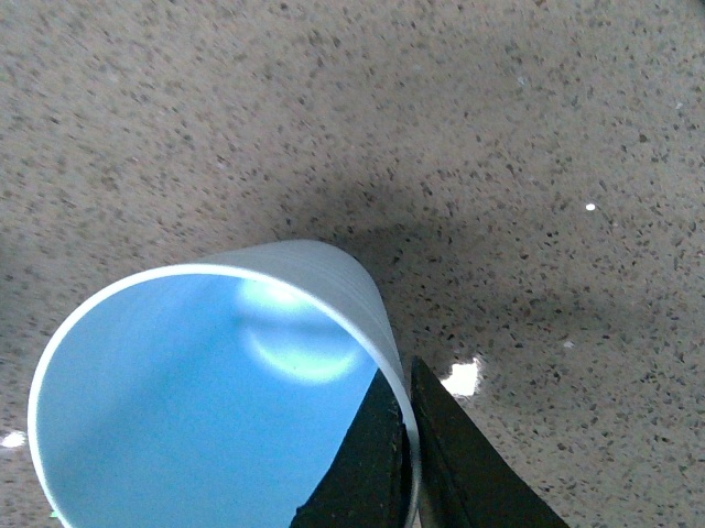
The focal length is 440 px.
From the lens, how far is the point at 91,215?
17.2 centimetres

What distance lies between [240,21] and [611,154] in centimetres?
14.6

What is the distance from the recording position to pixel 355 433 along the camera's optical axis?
7.3 cm

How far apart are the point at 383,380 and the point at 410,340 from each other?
80 mm

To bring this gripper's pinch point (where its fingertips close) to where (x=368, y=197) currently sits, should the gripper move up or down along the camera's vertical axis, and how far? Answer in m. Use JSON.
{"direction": "up", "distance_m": 0.049}

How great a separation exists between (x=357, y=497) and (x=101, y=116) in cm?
17.3

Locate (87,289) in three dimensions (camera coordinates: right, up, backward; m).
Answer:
(-0.106, -0.008, -0.173)

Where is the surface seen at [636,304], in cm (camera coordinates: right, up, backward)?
(10.4, -1.3, -16.0)

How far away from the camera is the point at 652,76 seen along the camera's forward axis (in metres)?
0.156

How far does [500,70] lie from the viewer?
0.522 feet

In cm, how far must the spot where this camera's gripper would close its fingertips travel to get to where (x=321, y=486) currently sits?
4.1

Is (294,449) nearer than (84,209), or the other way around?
(294,449)

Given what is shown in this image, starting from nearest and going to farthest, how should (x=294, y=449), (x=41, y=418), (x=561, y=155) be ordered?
(x=41, y=418) < (x=294, y=449) < (x=561, y=155)

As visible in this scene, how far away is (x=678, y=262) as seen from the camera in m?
0.158

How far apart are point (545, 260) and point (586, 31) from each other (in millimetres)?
84

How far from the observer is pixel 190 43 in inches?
6.52

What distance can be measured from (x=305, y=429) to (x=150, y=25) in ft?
0.528

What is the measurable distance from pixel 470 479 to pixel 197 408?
97 mm

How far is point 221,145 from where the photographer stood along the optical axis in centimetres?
16.7

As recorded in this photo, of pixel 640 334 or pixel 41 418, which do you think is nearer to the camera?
pixel 41 418

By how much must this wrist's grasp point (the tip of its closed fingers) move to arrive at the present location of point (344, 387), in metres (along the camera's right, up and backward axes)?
(-0.011, -0.021, -0.060)

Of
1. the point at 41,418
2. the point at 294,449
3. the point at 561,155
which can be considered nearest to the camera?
the point at 41,418

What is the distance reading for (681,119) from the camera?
156 millimetres

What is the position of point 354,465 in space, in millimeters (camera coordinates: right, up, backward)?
(0, -30, -66)

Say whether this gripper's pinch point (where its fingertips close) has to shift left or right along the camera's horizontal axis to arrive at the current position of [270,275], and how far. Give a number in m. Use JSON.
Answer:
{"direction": "left", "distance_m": 0.022}

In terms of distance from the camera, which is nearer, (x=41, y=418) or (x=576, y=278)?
(x=41, y=418)

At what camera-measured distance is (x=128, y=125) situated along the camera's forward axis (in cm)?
16.9
